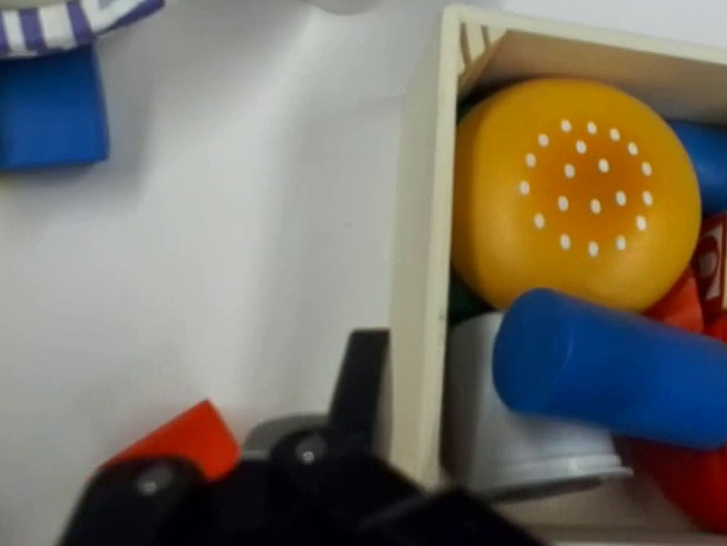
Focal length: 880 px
[INFO] far object the surface at [584, 339] vs the surface at [316, 165]: The surface at [316, 165]
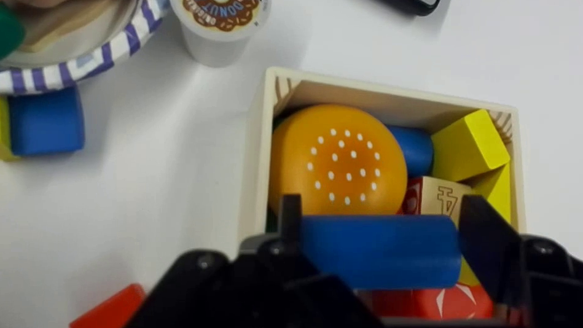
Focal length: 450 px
[INFO] far object the white plate at [54, 75] vs the blue block at [379, 251]: The white plate
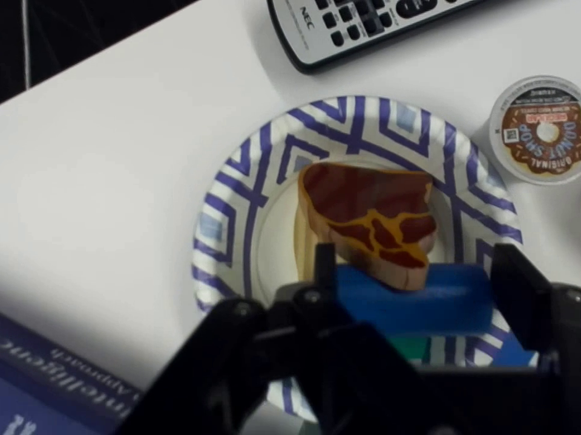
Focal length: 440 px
[INFO] far object the blue block at [415, 313] vs the remote at [361, 27]: The remote
